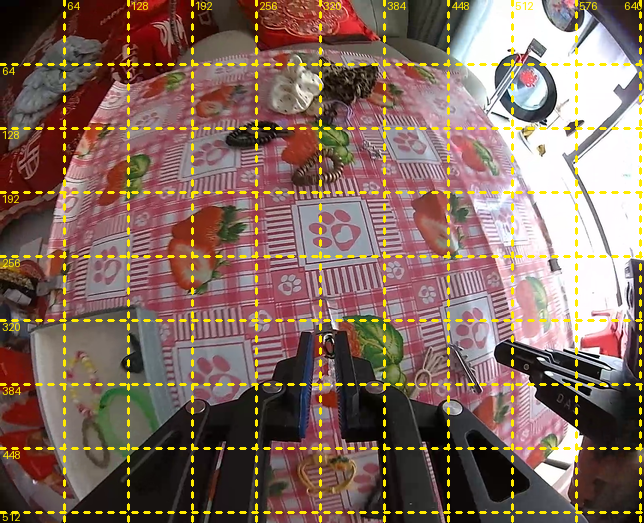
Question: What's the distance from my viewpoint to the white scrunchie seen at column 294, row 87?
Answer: Approx. 246mm.

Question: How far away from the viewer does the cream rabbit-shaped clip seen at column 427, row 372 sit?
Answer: Approx. 200mm.

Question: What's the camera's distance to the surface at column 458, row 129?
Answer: Approx. 316mm.

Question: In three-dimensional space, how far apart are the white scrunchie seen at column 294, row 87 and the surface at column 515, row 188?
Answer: Approx. 366mm.

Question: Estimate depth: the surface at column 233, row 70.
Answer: Approx. 306mm.

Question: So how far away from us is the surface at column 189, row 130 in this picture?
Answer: Approx. 255mm.

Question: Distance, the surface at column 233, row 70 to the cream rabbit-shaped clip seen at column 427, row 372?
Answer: Approx. 530mm.

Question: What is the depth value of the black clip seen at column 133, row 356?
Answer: Approx. 160mm.

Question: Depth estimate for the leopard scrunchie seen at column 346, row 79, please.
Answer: Approx. 264mm.

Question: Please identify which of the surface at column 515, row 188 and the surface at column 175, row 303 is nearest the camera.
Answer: The surface at column 175, row 303.

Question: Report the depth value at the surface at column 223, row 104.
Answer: Approx. 273mm.

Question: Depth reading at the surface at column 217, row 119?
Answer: Approx. 263mm.

